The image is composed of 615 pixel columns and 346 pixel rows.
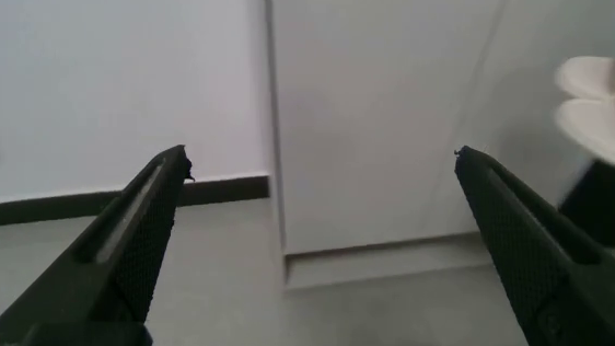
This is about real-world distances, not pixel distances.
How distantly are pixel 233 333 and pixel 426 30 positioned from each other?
0.509 metres

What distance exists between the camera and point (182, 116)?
1.982 feet

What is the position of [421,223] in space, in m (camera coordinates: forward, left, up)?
(0.539, -0.169, -0.076)

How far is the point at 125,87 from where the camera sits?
55.5 centimetres

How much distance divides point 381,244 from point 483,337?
212 mm

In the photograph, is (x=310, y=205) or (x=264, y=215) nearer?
(x=310, y=205)

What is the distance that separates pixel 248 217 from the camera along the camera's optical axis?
0.712m

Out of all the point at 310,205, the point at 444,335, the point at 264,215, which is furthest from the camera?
the point at 264,215

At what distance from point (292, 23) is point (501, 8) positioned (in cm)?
19.4

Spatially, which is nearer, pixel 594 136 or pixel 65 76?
pixel 594 136

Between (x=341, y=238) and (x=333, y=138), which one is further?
(x=341, y=238)

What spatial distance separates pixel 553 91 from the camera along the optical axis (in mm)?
404

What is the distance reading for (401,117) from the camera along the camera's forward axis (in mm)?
391

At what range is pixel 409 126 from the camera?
402 mm

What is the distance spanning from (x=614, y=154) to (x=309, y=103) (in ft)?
0.775

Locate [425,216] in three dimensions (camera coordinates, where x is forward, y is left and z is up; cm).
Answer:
(52.7, -17.0, -6.3)

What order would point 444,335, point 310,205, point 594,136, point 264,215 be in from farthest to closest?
1. point 264,215
2. point 444,335
3. point 310,205
4. point 594,136

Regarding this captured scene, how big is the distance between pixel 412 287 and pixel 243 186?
1.209 ft

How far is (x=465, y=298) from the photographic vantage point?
0.620m

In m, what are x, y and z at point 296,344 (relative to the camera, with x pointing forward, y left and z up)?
(0.560, 0.019, -0.269)

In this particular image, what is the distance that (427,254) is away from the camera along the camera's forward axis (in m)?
0.657

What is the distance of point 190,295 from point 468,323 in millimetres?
466

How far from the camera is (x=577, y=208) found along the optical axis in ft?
1.760
